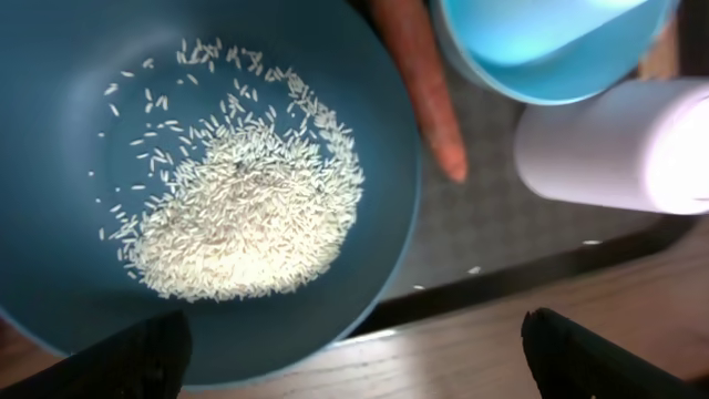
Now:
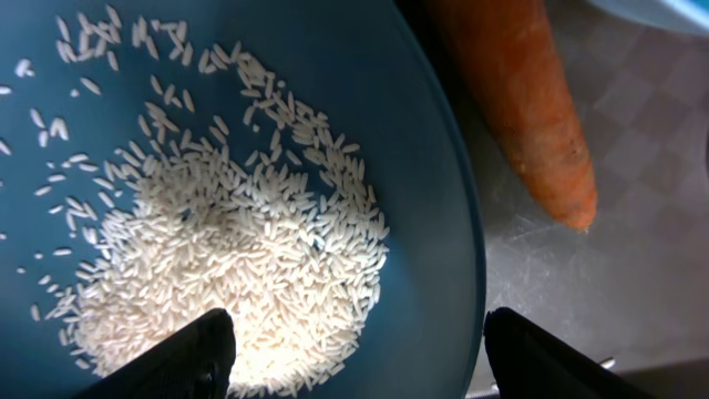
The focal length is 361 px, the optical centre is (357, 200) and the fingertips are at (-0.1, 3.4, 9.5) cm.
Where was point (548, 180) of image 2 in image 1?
[445, 150]
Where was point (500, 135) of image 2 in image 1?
[422, 128]
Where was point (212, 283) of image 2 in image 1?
[255, 205]
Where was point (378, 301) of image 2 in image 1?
[354, 222]
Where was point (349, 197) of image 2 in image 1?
[342, 159]
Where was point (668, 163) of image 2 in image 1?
[498, 155]
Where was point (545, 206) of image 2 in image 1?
[443, 165]
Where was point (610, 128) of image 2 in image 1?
[472, 134]
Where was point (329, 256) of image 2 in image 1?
[326, 195]
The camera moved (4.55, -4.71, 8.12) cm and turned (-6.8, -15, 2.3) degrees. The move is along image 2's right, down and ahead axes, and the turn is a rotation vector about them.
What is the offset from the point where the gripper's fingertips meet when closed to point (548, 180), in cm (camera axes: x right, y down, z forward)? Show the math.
Same point in image 1: (445, 150)
Lens distortion: small
Corrected for the turn = (445, 150) rotated by (6.8, 15, -2.3) degrees = (555, 91)
Parallax in y = 91 - 180 = -89 px
Pixels from centre = 91 - 200 = -109 px
Depth = (focal length × move down - pixels from centre × move ahead) / parallax = (361 × (-4.71) - (-109) × 8.12) / (-89) = (-1700.31 - (-885.08)) / (-89) = -815.23 / (-89) = 9.2 cm
Right of the camera = (x - centre x) × depth / focal length = (548 - 357) × 9.2 / 361 = 4.9 cm
Down from the camera = (y - centre y) × depth / focal length = (180 - 200) × 9.2 / 361 = -0.5 cm
Offset = (right, down, depth) - fingertips = (4.9, -0.5, 9.2) - (-0.1, 3.4, 9.5) = (5.0, -3.9, -0.3) cm
Between the fingers? no
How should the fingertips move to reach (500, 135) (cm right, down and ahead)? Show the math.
Same point in image 1: (422, 128)
Lens distortion: small
Corrected for the turn = (422, 128) rotated by (6.8, 15, -2.3) degrees = (527, 68)
Parallax in y = 68 - 135 = -67 px
Pixels from centre = 68 - 200 = -132 px
Depth = (focal length × move down - pixels from centre × move ahead) / parallax = (361 × (-4.71) - (-132) × 8.12) / (-67) = (-1700.31 - (-1071.84)) / (-67) = -628.47 / (-67) = 9.4 cm
Right of the camera = (x - centre x) × depth / focal length = (500 - 357) × 9.4 / 361 = 3.7 cm
Down from the camera = (y - centre y) × depth / focal length = (135 - 200) × 9.4 / 361 = -1.7 cm
Offset = (right, down, depth) - fingertips = (3.7, -1.7, 9.4) - (-0.1, 3.4, 9.5) = (3.8, -5.1, -0.1) cm
Between the fingers? no
